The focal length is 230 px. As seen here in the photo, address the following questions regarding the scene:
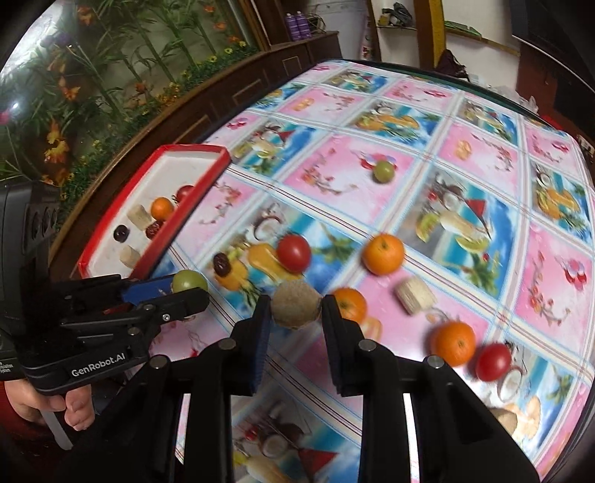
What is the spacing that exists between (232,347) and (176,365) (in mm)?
23

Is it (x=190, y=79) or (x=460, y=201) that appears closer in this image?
(x=460, y=201)

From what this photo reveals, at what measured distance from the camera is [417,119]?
0.292m

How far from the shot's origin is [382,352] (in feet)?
0.241

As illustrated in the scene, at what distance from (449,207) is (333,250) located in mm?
138

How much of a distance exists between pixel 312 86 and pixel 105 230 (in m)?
0.530

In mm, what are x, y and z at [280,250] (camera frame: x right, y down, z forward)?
(-13, 5, 206)

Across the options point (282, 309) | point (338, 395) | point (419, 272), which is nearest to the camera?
point (282, 309)

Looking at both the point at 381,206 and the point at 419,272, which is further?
the point at 381,206

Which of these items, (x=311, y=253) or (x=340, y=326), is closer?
(x=340, y=326)

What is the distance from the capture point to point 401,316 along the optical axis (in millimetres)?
168

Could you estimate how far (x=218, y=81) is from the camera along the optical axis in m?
0.923

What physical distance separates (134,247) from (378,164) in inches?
14.20

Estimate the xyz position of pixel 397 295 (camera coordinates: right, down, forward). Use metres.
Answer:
(0.083, 0.041, 0.170)

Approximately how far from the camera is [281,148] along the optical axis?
1.071 ft

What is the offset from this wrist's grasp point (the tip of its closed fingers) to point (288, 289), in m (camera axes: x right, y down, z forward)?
(-0.005, -0.011, -0.001)

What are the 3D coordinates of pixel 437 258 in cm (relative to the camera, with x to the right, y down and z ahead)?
(13.3, 1.2, 18.3)

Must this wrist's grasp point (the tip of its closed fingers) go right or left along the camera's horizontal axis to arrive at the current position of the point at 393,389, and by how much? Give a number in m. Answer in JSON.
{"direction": "right", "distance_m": 0.029}

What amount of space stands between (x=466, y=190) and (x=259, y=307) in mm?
256

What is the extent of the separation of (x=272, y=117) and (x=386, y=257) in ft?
1.137

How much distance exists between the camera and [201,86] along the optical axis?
88.3 cm

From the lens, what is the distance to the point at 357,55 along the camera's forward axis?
3.977 feet

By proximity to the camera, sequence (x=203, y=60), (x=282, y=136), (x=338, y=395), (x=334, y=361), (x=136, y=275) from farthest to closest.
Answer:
1. (x=203, y=60)
2. (x=282, y=136)
3. (x=136, y=275)
4. (x=338, y=395)
5. (x=334, y=361)

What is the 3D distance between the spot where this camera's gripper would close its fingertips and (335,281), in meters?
0.080

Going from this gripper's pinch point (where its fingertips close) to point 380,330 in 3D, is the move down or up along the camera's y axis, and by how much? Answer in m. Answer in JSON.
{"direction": "down", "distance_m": 0.033}

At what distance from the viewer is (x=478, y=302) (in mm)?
150

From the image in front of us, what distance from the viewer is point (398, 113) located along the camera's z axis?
309 millimetres
